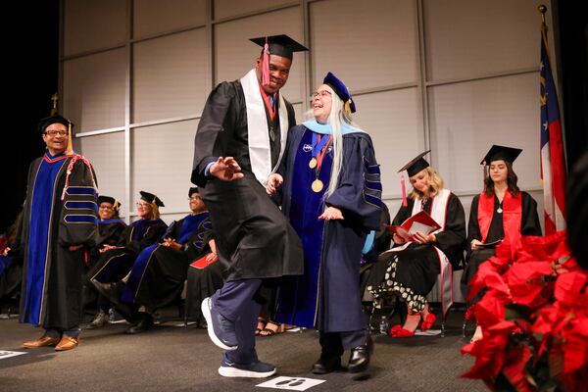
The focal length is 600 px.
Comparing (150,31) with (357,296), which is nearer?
(357,296)

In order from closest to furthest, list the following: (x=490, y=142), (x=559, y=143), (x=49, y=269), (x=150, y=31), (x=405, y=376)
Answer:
(x=405, y=376), (x=49, y=269), (x=559, y=143), (x=490, y=142), (x=150, y=31)

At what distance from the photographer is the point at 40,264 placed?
4141 millimetres

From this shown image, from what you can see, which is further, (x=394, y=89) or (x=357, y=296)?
(x=394, y=89)

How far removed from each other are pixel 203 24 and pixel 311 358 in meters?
5.40

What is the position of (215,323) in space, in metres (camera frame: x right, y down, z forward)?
(-0.36, 0.58, 2.72)

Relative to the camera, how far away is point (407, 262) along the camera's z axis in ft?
14.4

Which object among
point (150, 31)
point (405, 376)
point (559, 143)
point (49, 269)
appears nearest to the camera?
point (405, 376)

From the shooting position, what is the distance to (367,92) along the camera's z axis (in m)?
6.60

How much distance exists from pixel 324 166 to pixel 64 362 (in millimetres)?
1985

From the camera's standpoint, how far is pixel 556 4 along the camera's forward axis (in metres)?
5.79

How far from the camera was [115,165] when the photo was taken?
816 cm

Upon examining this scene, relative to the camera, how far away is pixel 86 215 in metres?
4.19

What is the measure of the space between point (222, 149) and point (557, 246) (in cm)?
190

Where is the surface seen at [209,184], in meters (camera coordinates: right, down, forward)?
(-0.41, -0.05, 2.89)

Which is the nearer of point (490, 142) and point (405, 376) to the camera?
point (405, 376)

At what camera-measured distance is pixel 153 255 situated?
533cm

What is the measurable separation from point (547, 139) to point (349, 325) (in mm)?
3145

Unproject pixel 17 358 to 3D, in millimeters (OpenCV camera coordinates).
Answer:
(-1745, 1022, 3758)

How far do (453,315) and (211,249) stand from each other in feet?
7.69

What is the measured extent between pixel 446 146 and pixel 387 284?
2324 mm

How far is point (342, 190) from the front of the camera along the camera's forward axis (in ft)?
9.57

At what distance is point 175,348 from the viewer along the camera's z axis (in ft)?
13.1
